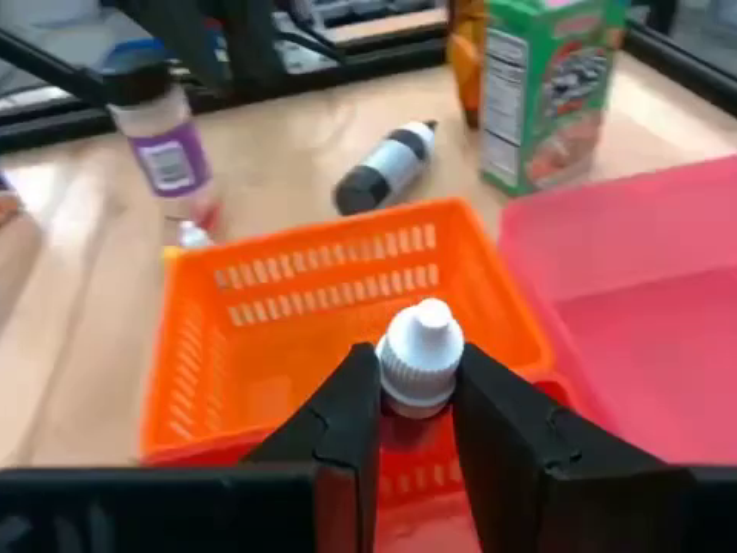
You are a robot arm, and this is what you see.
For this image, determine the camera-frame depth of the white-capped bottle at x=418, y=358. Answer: Approximately 9.4 cm
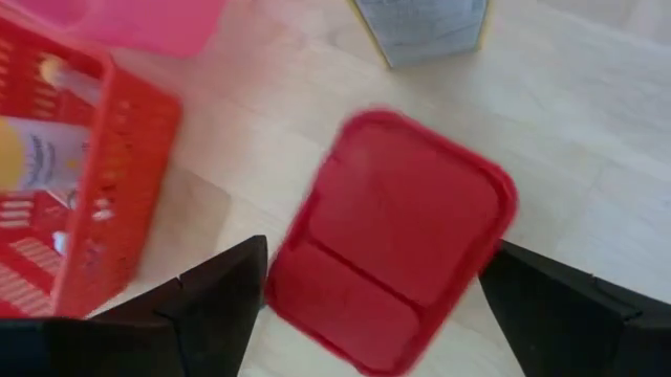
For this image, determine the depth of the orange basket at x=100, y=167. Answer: Approximately 15.2 cm
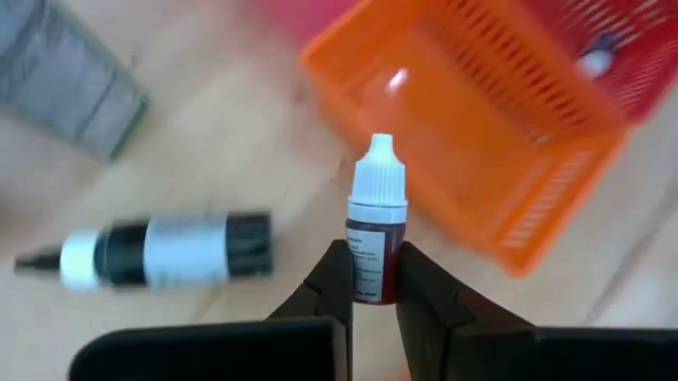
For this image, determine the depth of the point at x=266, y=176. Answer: Approximately 20.2 cm
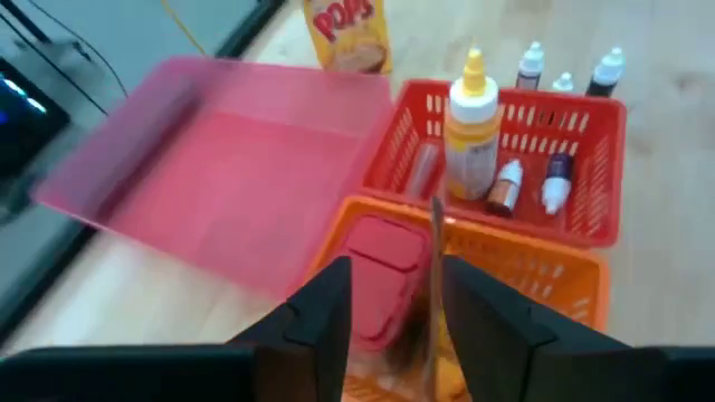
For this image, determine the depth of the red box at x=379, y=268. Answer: Approximately 17.5 cm
